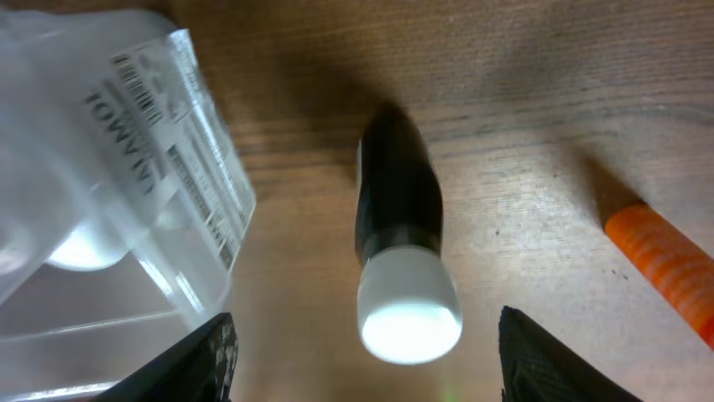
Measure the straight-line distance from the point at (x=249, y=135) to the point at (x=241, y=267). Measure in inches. 4 inches
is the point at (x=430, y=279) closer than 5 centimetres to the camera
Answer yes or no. No
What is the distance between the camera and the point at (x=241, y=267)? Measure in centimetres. 24 centimetres
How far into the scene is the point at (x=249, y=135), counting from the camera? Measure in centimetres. 19 centimetres
